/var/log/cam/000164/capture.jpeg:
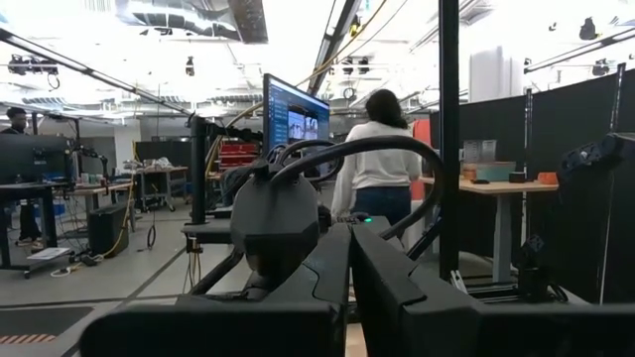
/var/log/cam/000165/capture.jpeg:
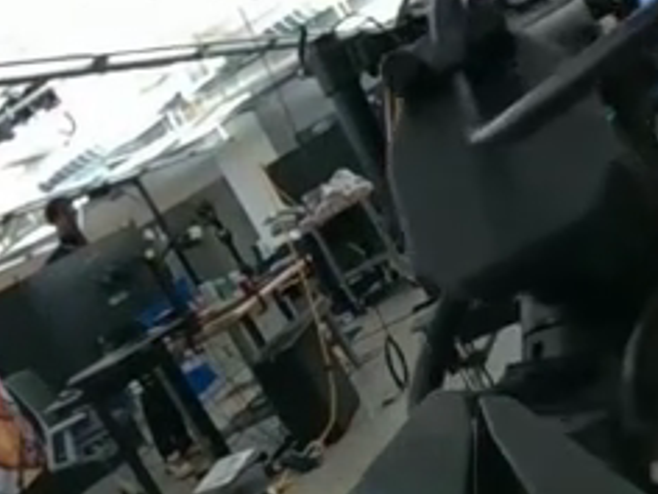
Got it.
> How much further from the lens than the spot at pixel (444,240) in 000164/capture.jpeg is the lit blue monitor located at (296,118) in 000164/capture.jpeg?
0.47 m
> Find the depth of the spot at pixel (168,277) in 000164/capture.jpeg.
3.19 m
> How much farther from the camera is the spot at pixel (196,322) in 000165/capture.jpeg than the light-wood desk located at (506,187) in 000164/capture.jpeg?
2.61 m
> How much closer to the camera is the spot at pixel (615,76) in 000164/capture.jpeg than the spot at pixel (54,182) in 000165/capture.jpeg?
3.14 m
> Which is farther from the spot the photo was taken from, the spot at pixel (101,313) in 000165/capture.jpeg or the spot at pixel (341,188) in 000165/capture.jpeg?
the spot at pixel (341,188) in 000165/capture.jpeg
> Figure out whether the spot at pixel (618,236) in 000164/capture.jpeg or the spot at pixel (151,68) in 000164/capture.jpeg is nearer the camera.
the spot at pixel (618,236) in 000164/capture.jpeg
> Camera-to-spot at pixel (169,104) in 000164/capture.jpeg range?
5.10 m
